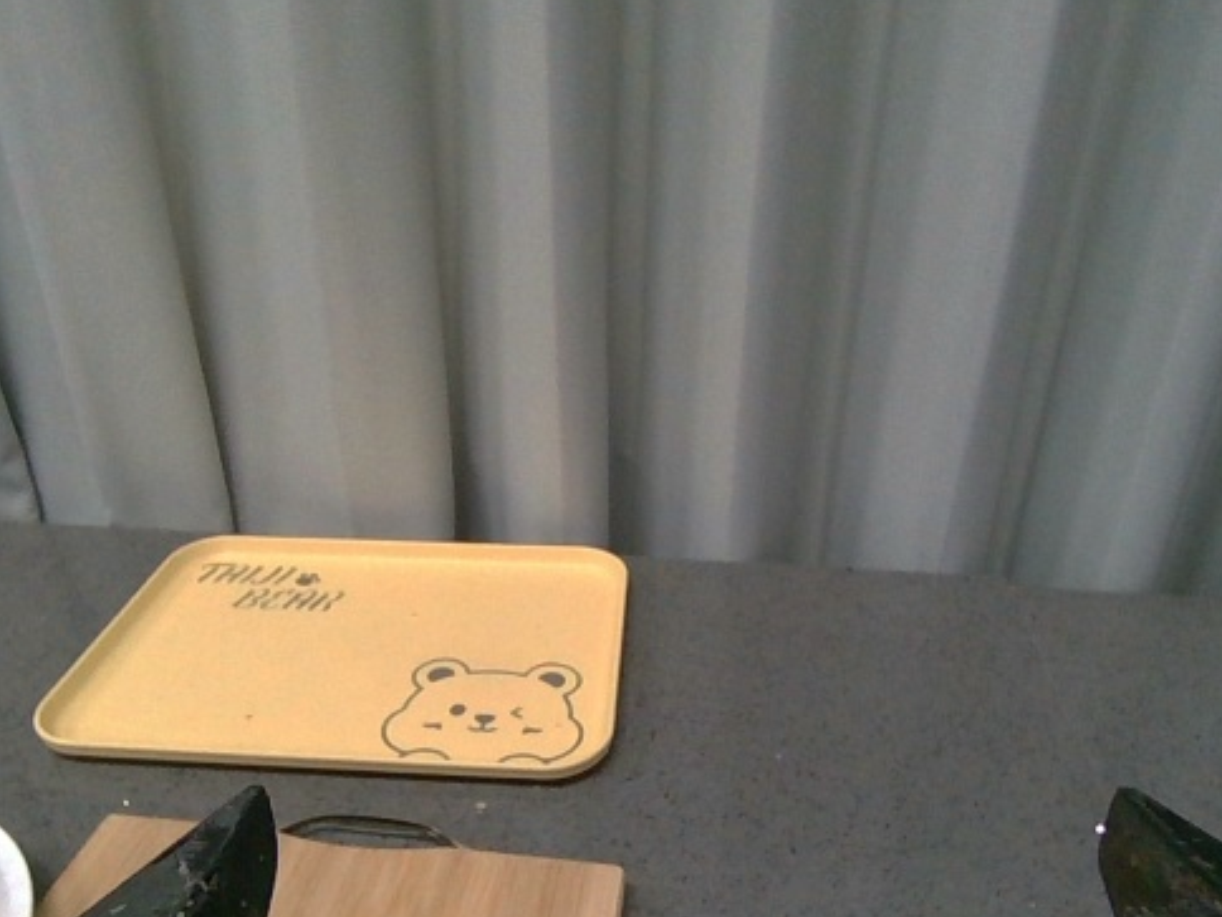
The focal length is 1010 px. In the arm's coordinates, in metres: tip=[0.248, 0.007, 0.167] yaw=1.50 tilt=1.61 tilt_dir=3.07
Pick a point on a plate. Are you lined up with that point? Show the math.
Plate: pixel (3, 885)
Where the gripper would land if lowered straight down: below the picture
Gap right in the picture ≈ -0.256 m
Gap up in the picture ≈ 0.225 m
Picture right, in the arm's axes = (cos(yaw), sin(yaw)) = (cos(1.50), sin(1.50)) = (0.071, 0.997)
Picture up, in the arm's axes = (-sin(yaw), cos(yaw)) = (-0.997, 0.071)
Move = gap right × picture right + gap up × picture up = -0.256 × (0.071, 0.997) + 0.225 × (-0.997, 0.071) = (-0.243, -0.239) m
Target = tip + move = (0.248, 0.007) + (-0.243, -0.239) = (0.005, -0.232) m
Distance to move = √((-0.243)² + (-0.239)²) = 0.341 m
Lined up (within 0.02 m)? 0.341 ≥ 0.02, so no
